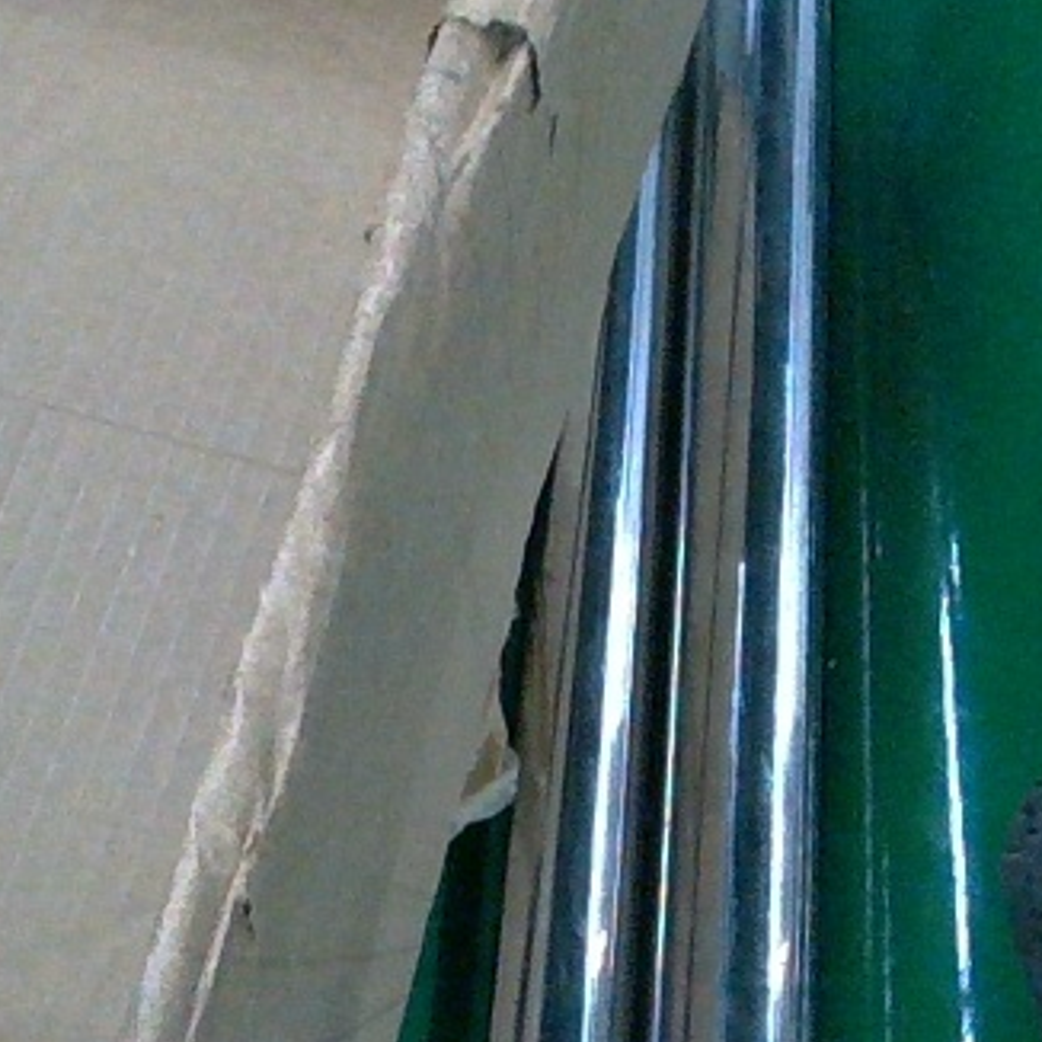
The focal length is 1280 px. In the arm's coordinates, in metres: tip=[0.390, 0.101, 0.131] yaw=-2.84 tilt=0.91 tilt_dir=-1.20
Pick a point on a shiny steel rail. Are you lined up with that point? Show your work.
Shiny steel rail: at (707, 612)
Where the gripper would land, going straight down: (480, 934)
Error right in the picture ~ 0.052 m
Error up in the picture ~ 0.070 m
Picture right, in the arm's axes = (cos(yaw), sin(yaw)) = (cos(-2.84), sin(-2.84)) = (-0.955, -0.297)
Picture up, in the arm's axes = (-sin(yaw), cos(yaw)) = (0.297, -0.955)
Move = error right * picture right + error up * picture up = 0.052 * (-0.955, -0.297) + 0.070 * (0.297, -0.955) = (-0.029, -0.082) m
Goal = tip + move = (0.390, 0.101) + (-0.029, -0.082) = (0.361, 0.019) m
Length of the move = sqrt((-0.029)**2 + (-0.082)**2) = 0.087 m
Lined up (within 0.02 m)? 0.087 >= 0.02, so no
